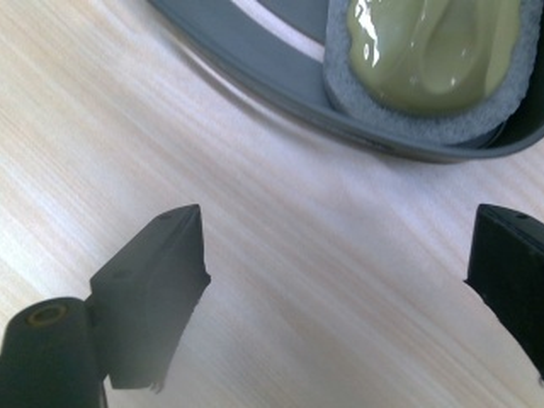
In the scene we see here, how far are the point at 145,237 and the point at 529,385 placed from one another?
185 millimetres

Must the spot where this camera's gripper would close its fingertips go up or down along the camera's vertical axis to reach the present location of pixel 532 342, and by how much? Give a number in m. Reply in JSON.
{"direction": "down", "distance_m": 0.022}

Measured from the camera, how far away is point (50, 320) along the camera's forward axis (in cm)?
6.4

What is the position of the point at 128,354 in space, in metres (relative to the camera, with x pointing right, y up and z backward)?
(-0.026, -0.028, -0.070)

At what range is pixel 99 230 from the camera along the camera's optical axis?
0.183m

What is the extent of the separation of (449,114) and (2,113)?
0.200 m

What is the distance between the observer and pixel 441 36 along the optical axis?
12.0 centimetres

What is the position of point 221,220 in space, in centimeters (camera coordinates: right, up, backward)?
(-2.3, -0.8, -17.5)

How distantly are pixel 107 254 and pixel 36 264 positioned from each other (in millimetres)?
36

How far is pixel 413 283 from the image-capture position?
6.52 inches

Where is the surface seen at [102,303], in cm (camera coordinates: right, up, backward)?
(-2.9, -1.7, -6.7)

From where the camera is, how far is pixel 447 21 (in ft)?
0.389

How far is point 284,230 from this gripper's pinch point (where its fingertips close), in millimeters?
62

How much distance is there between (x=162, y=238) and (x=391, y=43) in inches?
3.98

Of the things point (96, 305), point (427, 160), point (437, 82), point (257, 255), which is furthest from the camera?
point (257, 255)

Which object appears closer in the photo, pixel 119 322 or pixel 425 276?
pixel 119 322

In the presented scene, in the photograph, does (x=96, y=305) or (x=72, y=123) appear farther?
(x=72, y=123)

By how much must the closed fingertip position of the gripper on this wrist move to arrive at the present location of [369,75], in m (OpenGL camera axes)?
(0.017, 0.053, -0.020)

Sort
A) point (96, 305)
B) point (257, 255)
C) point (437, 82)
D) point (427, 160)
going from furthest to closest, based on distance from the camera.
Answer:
point (257, 255) > point (427, 160) > point (437, 82) > point (96, 305)

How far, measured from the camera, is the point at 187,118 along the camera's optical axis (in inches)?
6.85

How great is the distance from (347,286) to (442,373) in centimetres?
6.1

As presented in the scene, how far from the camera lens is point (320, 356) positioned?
0.568 feet

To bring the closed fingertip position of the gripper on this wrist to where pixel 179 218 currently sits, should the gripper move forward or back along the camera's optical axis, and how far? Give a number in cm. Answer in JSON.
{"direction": "back", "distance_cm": 2.0}

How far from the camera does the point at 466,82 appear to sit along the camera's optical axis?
0.400 feet

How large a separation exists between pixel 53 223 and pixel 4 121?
5.4cm

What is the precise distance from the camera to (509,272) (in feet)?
0.257

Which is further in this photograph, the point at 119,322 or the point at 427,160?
the point at 427,160
